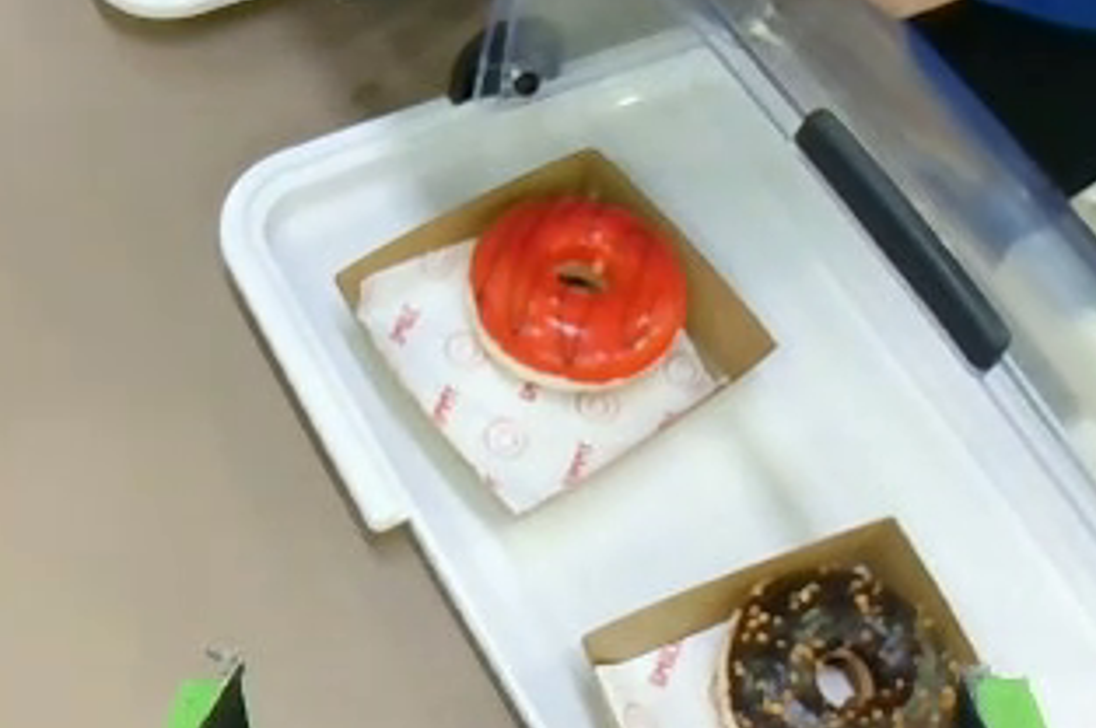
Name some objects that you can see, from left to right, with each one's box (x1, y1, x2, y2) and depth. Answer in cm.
brown cardboard box: [336, 150, 774, 385], 53.2 cm
red frosted donut: [469, 196, 686, 385], 52.6 cm

